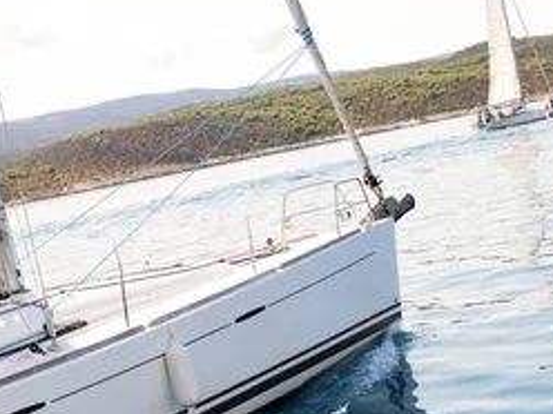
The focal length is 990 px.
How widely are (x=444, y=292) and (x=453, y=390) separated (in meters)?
5.19

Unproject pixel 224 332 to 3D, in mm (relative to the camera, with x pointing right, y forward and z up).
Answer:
(-477, 8968, -1147)

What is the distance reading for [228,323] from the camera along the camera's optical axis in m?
9.02

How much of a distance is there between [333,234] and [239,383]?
292cm

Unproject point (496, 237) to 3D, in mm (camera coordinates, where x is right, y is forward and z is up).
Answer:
(4273, 19379, -593)

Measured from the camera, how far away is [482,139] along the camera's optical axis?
2194 inches

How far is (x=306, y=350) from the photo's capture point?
33.0 ft

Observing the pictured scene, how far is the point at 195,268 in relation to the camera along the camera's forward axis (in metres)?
11.7

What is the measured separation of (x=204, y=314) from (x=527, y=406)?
2.92 m

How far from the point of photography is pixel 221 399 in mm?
8956

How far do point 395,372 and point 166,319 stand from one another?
118 inches

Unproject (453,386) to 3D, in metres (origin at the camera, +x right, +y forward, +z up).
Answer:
(1.71, 9.58, -1.74)

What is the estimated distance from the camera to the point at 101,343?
8.19m

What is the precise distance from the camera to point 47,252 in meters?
37.0

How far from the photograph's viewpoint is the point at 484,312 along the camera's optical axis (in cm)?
1266

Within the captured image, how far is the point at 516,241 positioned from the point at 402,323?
6.01 m

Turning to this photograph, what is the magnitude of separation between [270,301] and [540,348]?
117 inches

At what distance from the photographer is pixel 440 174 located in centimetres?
3819
